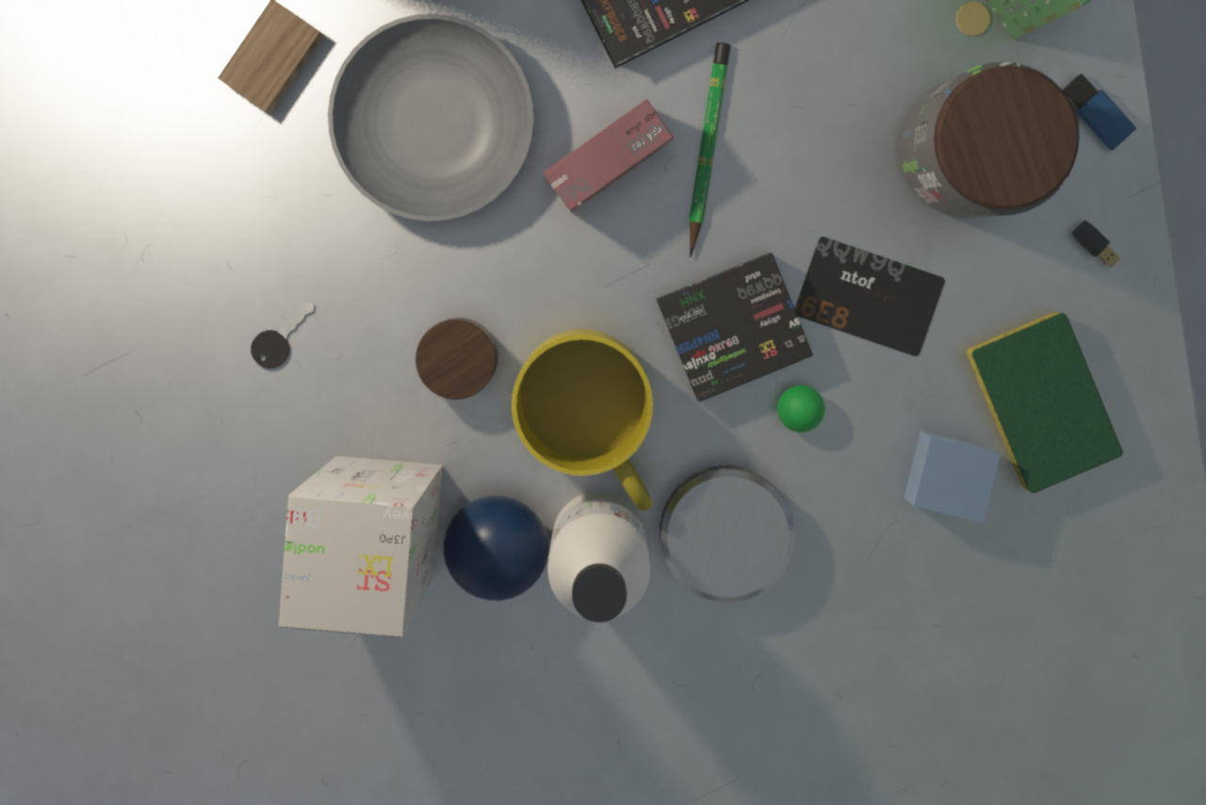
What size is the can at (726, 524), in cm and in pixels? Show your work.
Physical size ≈ 8.6 cm
Edge pixels: (726, 466), (726, 601)
Size in pixels = 601 − 466 = 135 px
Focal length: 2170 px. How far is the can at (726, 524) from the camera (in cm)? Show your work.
Depth = focal length × physical size ÷ size in pixels = 2170 × 8.6 ÷ 135 = 138.2 cm
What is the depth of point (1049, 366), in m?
1.370
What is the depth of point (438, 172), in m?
1.382
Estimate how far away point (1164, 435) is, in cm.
140.0
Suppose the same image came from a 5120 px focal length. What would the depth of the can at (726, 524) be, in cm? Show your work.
Depth = focal length × physical size ÷ size in pixels = 5120 × 8.6 ÷ 135 = 326.2 cm
